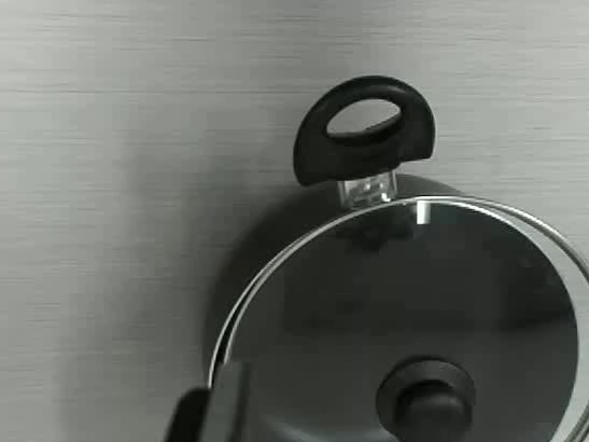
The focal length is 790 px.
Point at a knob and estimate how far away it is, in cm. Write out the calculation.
Pixel: (433, 419)
Endpoints: (393, 370), (464, 436)
Apparent span = √((464 - 393)² + (436 - 370)²) = 97 px
Actual span ≈ 5.7 cm
Depth = focal length × actual span / apparent span = 790 × 5.7 / 97 = 46.4 cm
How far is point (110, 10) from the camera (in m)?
0.486
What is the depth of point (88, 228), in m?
0.536
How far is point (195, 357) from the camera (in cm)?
59.1
